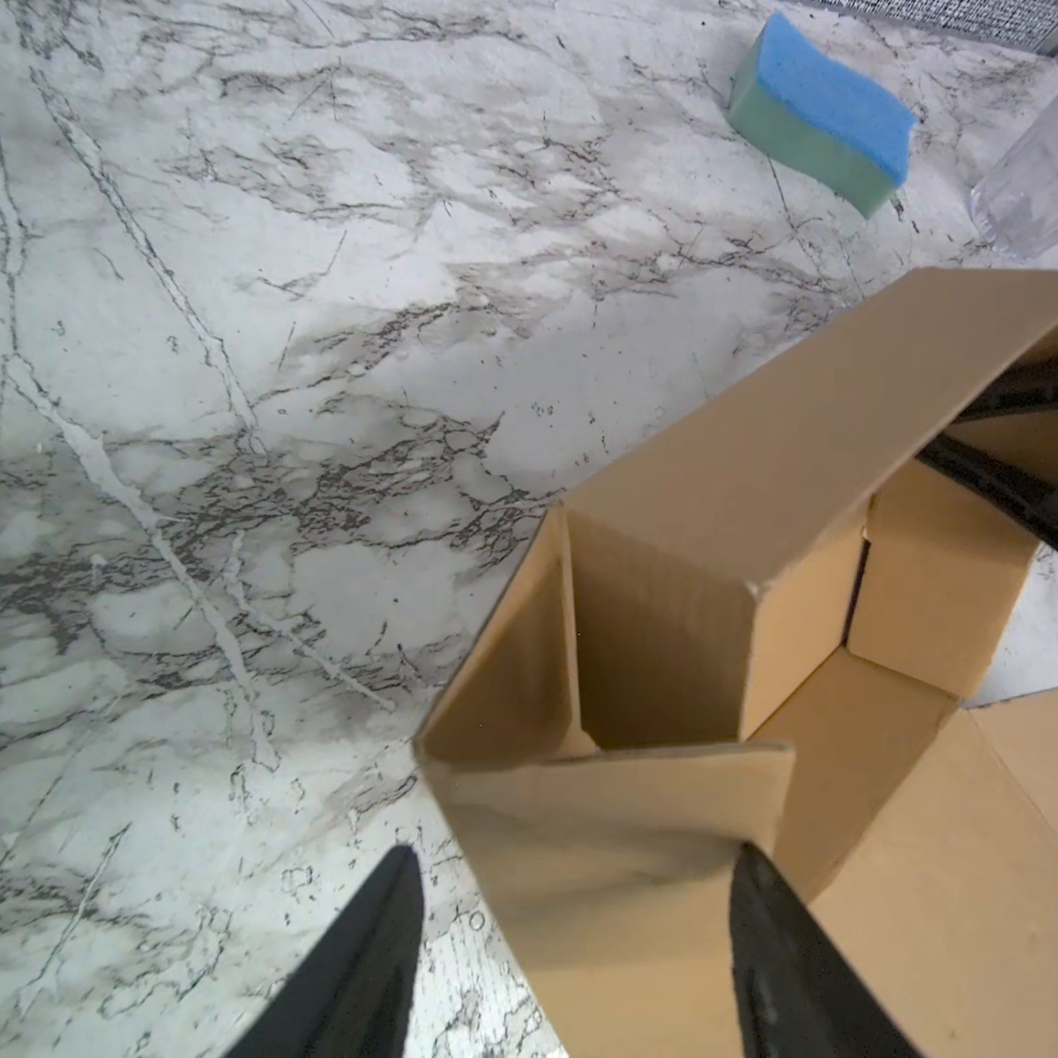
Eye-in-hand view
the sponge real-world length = 4.5 inches
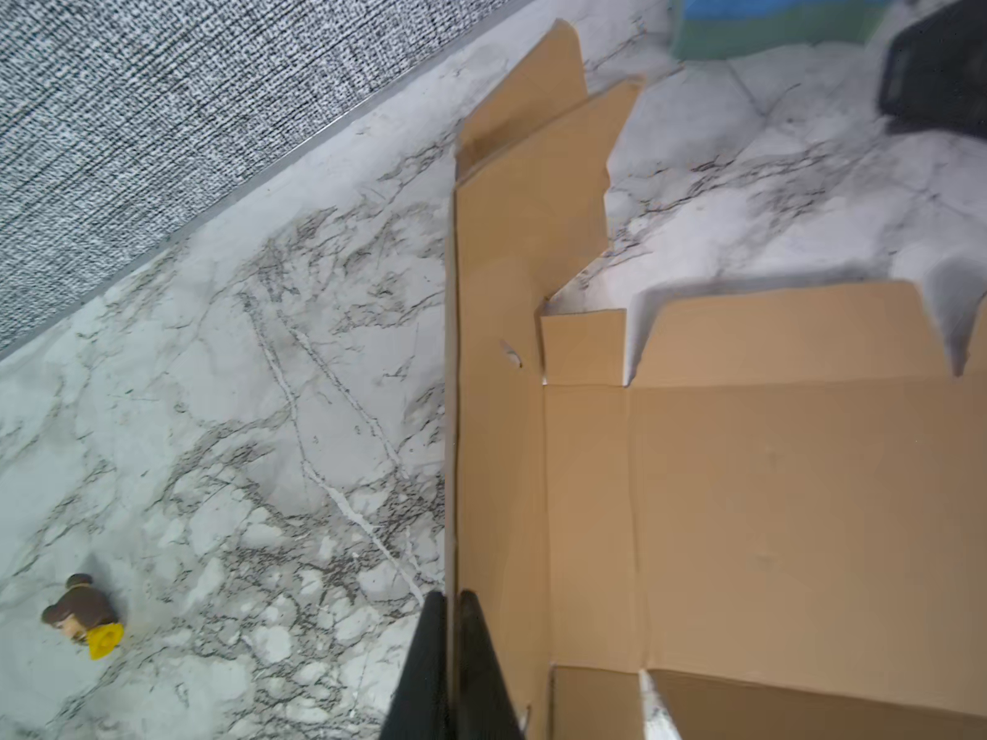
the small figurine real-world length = 2.1 inches
